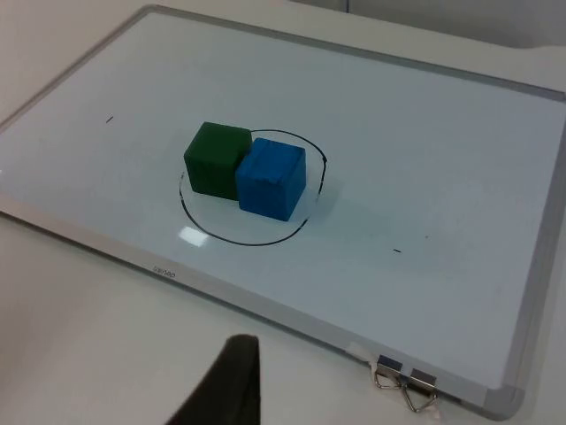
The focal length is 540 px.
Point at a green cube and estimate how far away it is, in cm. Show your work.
Pixel: (218, 146)
Edges: (206, 194), (223, 125)
Span in pixels = √((223 - 206)² + (194 - 125)²) = 71 px
Real span ≈ 6.6 cm
Depth = focal length × real span / span in pixels = 540 × 6.6 / 71 = 50.2 cm
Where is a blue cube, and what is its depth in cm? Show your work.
Pixel: (271, 173)
Edges: (261, 215), (280, 143)
Span in pixels = √((280 - 261)² + (215 - 143)²) = 74 px
Real span ≈ 6.7 cm
Depth = focal length × real span / span in pixels = 540 × 6.7 / 74 = 48.9 cm
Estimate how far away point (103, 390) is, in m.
0.401
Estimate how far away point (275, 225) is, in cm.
48.9
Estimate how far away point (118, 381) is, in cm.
40.5
